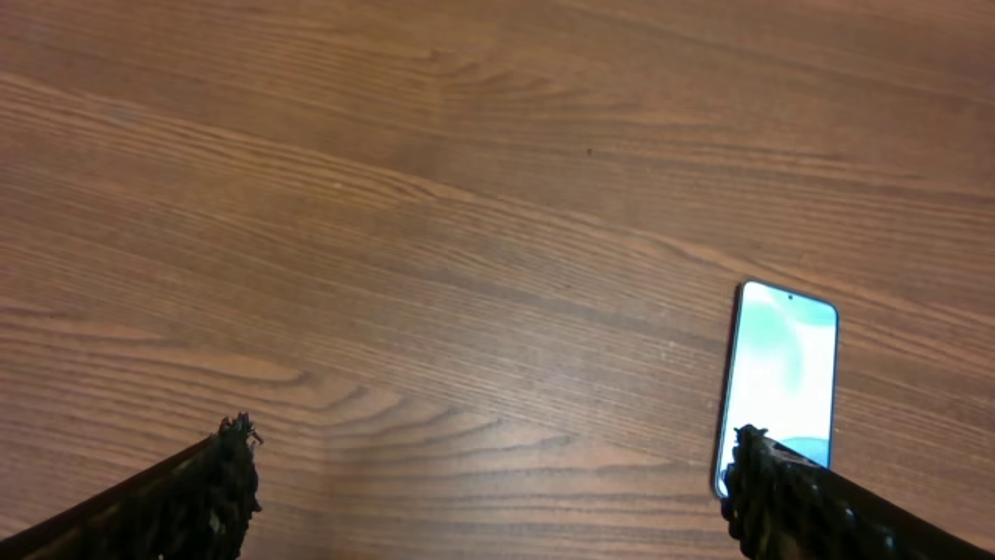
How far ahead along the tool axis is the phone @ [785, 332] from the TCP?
9.6 inches
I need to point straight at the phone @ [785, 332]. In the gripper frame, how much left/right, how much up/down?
8.3 inches to the right / 4.8 inches down
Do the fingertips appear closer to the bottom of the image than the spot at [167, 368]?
Yes
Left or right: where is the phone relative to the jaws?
Right
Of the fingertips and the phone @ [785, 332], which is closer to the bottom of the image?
The fingertips
